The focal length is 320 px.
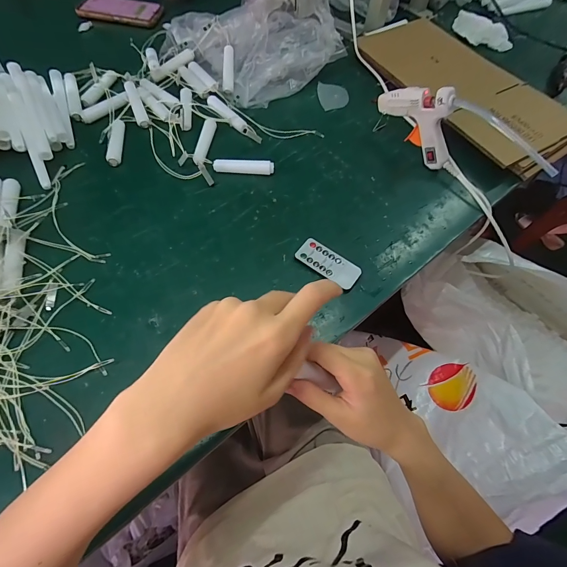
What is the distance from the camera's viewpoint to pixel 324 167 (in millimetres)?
507

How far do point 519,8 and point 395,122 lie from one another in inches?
24.86

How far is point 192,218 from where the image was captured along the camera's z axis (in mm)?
449

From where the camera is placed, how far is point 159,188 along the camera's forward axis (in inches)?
18.65

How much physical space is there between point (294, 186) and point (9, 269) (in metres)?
0.382

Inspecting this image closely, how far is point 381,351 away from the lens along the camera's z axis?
0.708m

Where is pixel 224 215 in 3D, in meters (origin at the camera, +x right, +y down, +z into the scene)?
(-0.084, -0.096, 0.453)

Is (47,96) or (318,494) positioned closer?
(318,494)

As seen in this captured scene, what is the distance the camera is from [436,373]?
61.4 centimetres

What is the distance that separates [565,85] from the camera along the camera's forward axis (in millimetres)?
643

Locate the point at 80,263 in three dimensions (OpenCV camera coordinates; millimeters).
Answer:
(-259, -25, 409)

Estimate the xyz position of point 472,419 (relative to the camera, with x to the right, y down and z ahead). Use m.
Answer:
(0.310, 0.224, 0.527)

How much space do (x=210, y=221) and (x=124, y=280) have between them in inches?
5.35

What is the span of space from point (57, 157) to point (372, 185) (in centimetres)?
48.6

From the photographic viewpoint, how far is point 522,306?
33.74 inches

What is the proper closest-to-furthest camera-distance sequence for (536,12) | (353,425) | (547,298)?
(353,425) → (547,298) → (536,12)

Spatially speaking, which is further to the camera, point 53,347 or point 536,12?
point 536,12

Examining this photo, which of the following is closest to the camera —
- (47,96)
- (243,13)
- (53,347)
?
(53,347)

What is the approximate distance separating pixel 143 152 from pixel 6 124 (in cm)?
18.6

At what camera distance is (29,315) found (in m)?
0.370

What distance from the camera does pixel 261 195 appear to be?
0.472m

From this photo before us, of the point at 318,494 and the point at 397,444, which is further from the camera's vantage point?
the point at 318,494

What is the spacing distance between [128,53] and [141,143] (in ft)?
1.214
